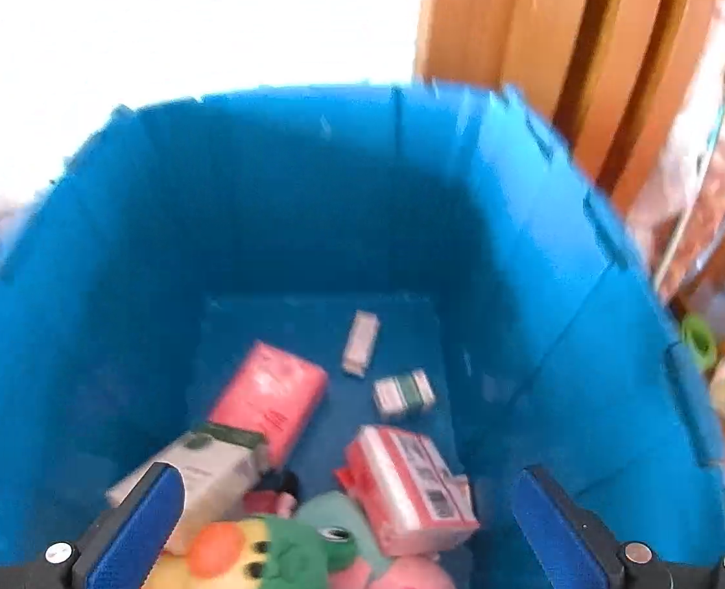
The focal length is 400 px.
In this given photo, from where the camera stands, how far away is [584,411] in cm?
21.8

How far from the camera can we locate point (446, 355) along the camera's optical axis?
47.6 centimetres

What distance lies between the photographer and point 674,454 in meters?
0.137

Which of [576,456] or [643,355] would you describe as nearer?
[643,355]

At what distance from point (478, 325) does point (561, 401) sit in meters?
0.156

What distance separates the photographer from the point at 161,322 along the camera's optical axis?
0.369m

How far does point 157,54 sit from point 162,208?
1.032ft

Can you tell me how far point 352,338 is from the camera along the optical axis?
1.502 ft

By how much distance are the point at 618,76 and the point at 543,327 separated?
1.268 feet

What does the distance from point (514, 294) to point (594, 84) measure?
1.138ft

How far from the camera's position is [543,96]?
1.567ft

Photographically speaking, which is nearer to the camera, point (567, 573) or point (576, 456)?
point (567, 573)

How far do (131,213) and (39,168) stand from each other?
0.471 m

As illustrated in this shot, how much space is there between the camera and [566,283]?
25.3 centimetres

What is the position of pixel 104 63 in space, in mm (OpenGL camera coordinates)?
(-388, 378, -452)

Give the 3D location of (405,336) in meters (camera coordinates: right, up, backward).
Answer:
(0.054, -0.052, -0.500)

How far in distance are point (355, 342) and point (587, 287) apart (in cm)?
27.9

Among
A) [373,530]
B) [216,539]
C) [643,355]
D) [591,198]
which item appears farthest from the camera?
[373,530]

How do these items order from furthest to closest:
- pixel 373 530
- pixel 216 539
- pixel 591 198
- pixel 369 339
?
pixel 369 339
pixel 373 530
pixel 591 198
pixel 216 539

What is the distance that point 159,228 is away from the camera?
1.210 ft

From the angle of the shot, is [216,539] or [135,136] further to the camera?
[135,136]

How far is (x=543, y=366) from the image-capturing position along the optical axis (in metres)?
0.272

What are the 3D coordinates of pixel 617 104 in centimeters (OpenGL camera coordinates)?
(34.0, 26.9, -41.6)
